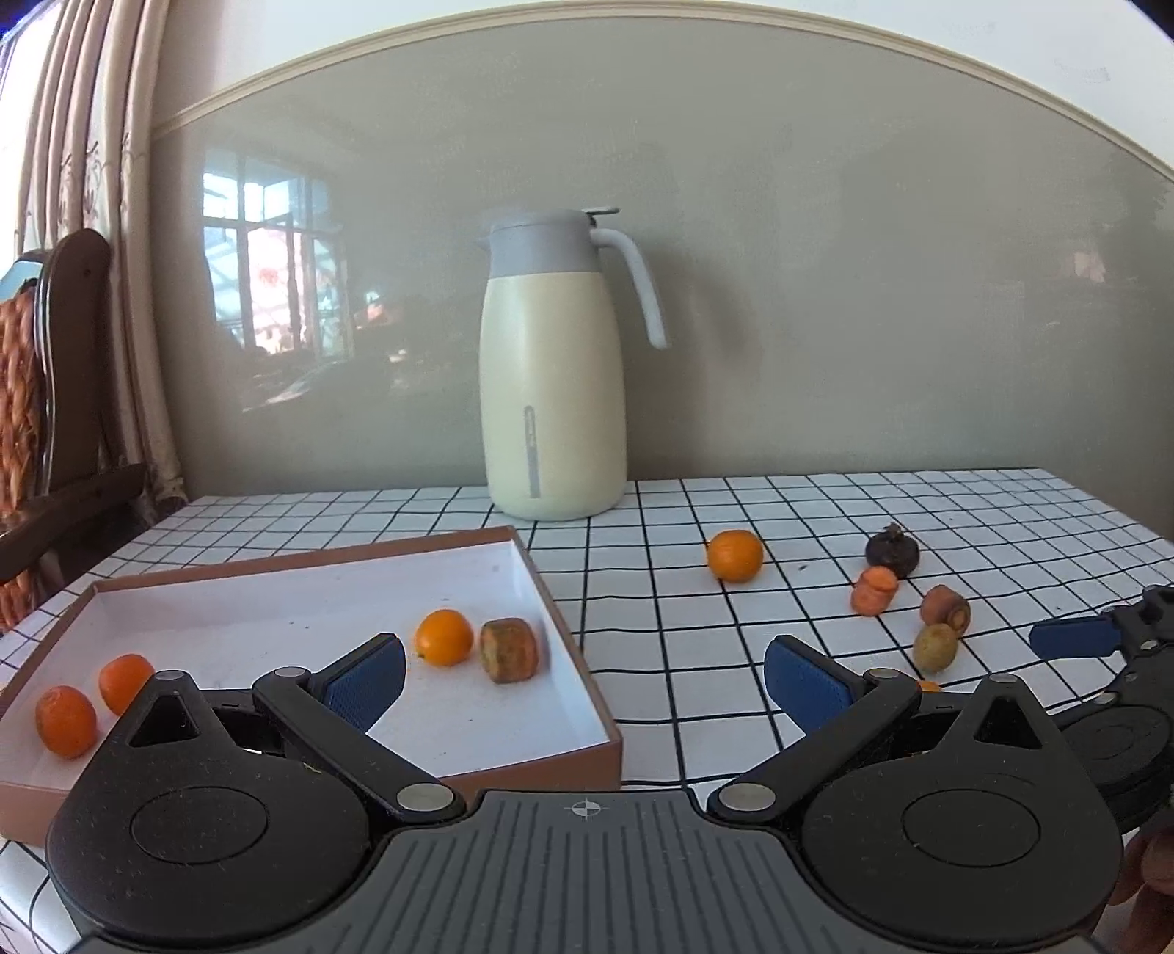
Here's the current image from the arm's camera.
### Applying a synthetic depth-of-field filter focused right near the lens, which would lose more detail, the cream thermos jug or the small orange fruit at column 446, row 634?
the cream thermos jug

### Tapping the brown box at column 226, row 624 on its left edge sends it which way, away from the centre or toward the centre of the image?
toward the centre

### If a flash went off at the camera, which object would its light reach first, the small orange fruit at column 446, row 634 or the cream thermos jug?
the small orange fruit

